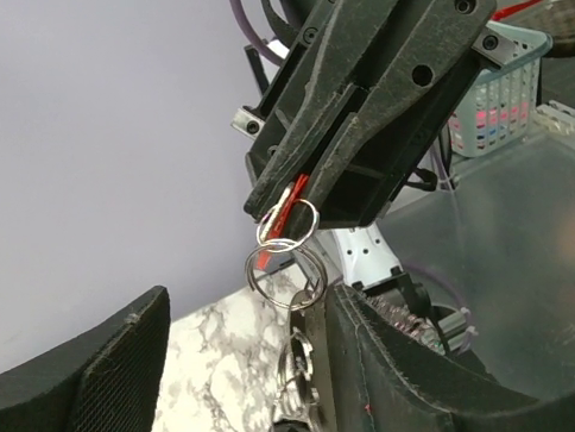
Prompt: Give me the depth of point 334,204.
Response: About 8.1 inches.

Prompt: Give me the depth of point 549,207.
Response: About 31.6 inches.

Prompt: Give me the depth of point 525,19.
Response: About 60.1 inches.

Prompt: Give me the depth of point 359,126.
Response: About 6.6 inches.

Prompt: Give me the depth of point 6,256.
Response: About 29.5 inches.

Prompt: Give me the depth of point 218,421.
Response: About 26.6 inches.

